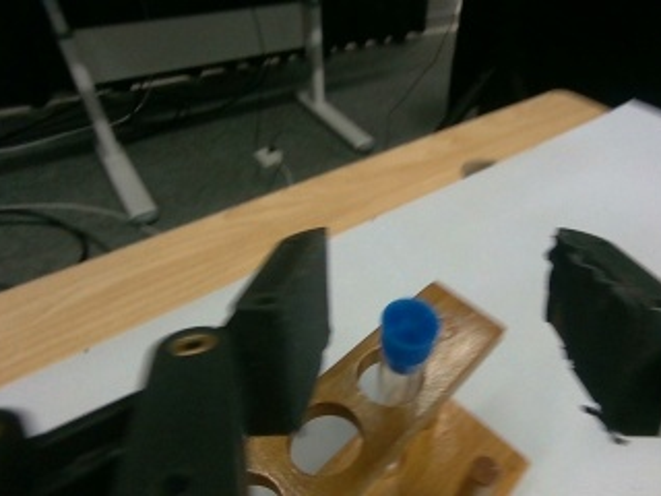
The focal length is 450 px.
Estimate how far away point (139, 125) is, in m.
1.609
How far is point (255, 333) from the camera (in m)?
0.075
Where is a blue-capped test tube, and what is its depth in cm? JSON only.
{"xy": [410, 319], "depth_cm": 12.3}
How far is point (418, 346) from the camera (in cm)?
11.9
